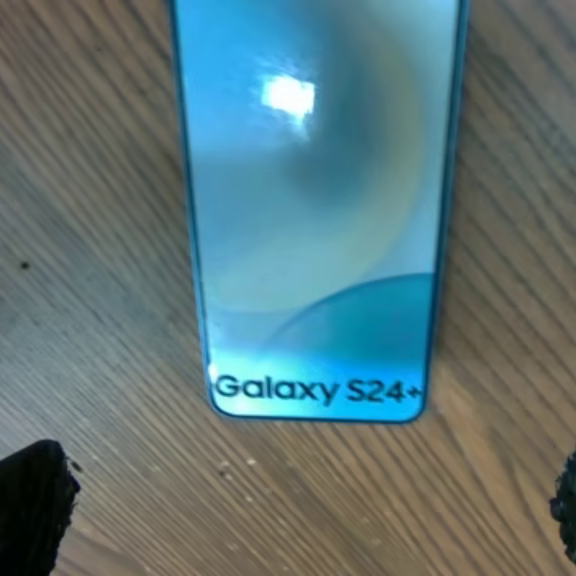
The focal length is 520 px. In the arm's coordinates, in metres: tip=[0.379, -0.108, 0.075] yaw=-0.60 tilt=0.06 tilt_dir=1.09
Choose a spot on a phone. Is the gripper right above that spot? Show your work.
Phone: at (320, 79)
Going straight down, the gripper lands at: (324, 304)
Error right in the image ≈ -0.001 m
Error up in the image ≈ 0.066 m
Image right, in the arm's axes = (cos(yaw), sin(yaw)) = (cos(-0.60), sin(-0.60)) = (0.825, -0.565)
Image up, in the arm's axes = (-sin(yaw), cos(yaw)) = (0.565, 0.825)
Move = error right * image right + error up * image up = -0.001 * (0.825, -0.565) + 0.066 * (0.565, 0.825) = (0.036, 0.055) m
Target = tip + move = (0.379, -0.108) + (0.036, 0.055) = (0.415, -0.053) m
Distance to move = sqrt(0.036^2 + 0.055^2) = 0.066 m
Lined up (within 0.02 m)? 0.066 >= 0.02, so no
